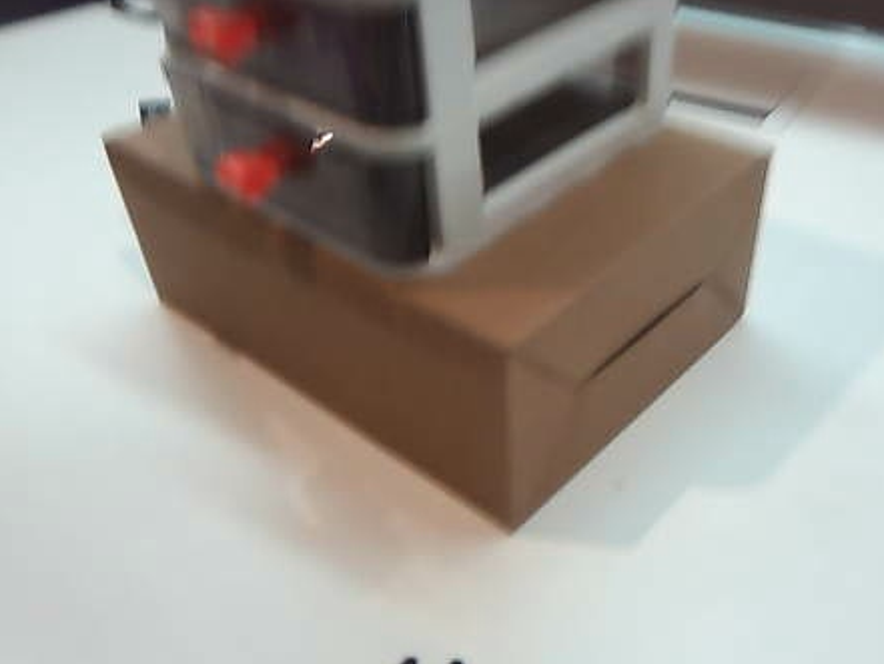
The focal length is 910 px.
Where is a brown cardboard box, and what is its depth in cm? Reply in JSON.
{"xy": [498, 368], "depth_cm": 29.2}
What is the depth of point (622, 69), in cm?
36.8
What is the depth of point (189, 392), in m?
0.407
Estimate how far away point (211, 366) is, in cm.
42.0
